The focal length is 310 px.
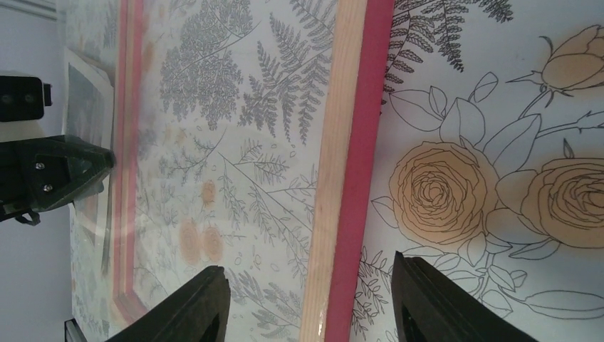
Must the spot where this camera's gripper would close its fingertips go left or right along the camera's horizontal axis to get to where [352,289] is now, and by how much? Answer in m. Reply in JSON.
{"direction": "right", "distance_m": 0.020}

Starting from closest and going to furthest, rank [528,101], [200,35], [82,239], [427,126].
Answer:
[528,101], [427,126], [200,35], [82,239]

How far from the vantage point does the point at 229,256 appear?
0.217 metres

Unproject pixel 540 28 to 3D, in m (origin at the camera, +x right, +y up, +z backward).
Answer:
(0.072, 0.044, -0.092)

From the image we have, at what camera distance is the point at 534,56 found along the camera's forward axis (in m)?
0.093

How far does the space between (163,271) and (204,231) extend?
100mm

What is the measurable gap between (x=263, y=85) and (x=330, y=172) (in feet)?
0.292

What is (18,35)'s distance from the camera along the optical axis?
66.4 centimetres

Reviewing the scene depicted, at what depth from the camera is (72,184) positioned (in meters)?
0.279

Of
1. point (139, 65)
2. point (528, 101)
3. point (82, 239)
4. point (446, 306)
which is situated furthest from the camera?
point (82, 239)

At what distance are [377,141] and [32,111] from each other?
1.102 feet

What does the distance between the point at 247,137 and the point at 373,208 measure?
0.101 meters

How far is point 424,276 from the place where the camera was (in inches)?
3.09

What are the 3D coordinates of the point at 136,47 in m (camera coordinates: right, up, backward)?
(-0.183, 0.139, -0.333)

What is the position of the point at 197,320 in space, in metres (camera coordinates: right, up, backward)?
(-0.025, -0.035, -0.072)

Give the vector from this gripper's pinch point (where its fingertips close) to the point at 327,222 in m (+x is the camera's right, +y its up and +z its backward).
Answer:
(0.008, 0.014, -0.030)

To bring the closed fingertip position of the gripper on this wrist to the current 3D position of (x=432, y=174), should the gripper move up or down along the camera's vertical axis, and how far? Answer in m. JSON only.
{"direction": "up", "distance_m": 0.033}

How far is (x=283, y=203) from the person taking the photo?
0.176 metres

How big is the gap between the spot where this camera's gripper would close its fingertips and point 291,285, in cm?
8.2

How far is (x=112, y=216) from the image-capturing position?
0.430 meters

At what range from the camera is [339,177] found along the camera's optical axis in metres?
0.121

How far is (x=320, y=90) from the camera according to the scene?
15.4 cm

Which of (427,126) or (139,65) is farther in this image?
(139,65)

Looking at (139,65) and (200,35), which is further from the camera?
(139,65)

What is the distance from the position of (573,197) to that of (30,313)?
97.3 centimetres

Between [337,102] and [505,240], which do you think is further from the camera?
[337,102]

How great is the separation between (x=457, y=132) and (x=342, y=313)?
0.091m
